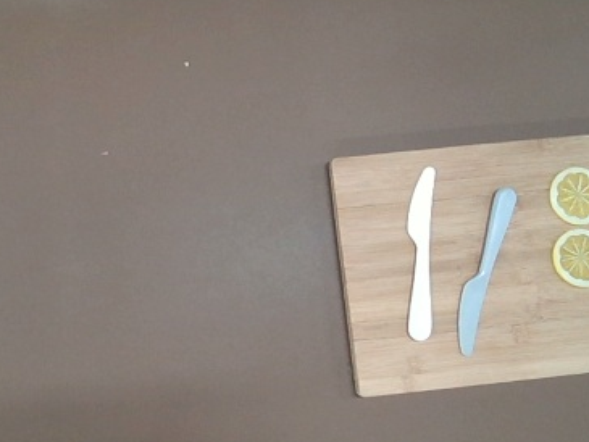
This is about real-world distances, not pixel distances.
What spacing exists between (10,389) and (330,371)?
0.315m

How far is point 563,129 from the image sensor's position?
2.256 feet

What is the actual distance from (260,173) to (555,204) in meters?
0.300

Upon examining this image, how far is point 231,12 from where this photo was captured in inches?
26.06

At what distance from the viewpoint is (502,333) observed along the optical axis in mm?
637

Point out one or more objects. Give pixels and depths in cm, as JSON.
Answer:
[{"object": "cutting board", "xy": [513, 347], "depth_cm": 63.7}]

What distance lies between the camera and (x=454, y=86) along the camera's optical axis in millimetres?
680

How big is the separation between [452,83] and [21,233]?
47.2 centimetres

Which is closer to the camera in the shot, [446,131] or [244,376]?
[244,376]

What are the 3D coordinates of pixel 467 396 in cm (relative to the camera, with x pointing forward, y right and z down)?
(63.5, 16.9, 17.4)

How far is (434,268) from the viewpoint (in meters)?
0.635

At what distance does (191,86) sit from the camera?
2.116 ft

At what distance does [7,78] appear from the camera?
2.041 ft

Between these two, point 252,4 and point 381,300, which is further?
point 252,4

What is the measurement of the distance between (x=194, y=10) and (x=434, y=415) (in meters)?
0.482

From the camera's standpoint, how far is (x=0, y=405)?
1.892 feet

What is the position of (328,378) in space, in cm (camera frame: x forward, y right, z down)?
(62.0, 3.2, 15.6)
